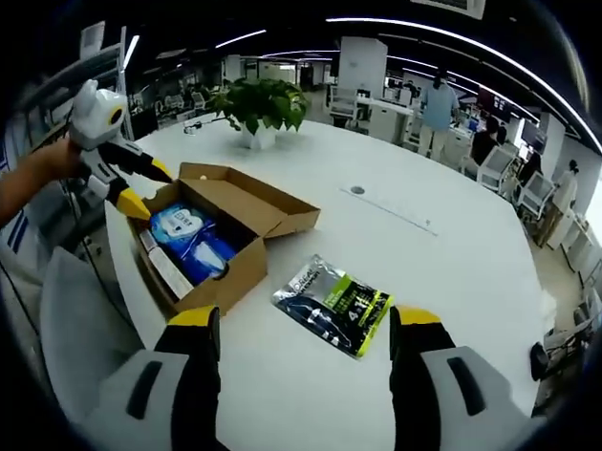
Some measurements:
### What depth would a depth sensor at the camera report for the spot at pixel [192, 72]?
4044 millimeters.

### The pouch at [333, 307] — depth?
284 millimeters.

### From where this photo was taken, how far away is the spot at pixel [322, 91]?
4811 millimeters.

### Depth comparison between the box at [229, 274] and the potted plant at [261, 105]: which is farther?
The potted plant.

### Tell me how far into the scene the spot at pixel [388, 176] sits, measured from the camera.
617 millimeters.

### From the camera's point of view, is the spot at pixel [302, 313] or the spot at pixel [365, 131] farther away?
The spot at pixel [365, 131].

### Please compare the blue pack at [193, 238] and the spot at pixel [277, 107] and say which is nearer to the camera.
The blue pack at [193, 238].

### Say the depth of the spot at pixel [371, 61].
3742 millimeters.

